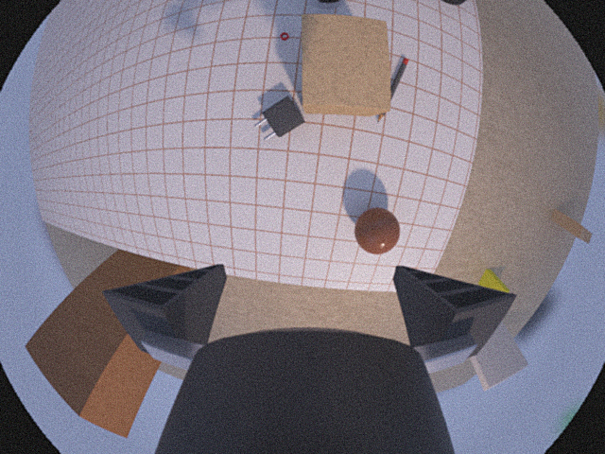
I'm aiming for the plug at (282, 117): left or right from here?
left
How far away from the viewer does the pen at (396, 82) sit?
around 7.0 inches
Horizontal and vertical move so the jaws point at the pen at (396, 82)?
3.9 inches to the right / 5.4 inches up
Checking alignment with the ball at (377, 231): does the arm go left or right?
right
